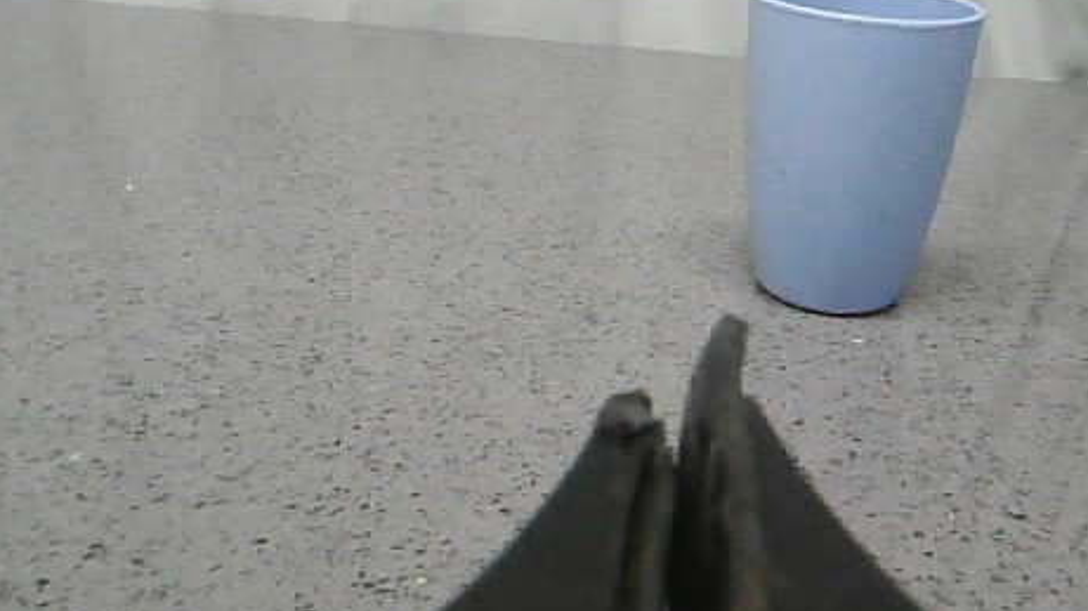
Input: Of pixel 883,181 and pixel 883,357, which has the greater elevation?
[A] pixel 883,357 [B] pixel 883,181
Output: B
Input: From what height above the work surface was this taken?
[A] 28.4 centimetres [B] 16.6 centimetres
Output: B
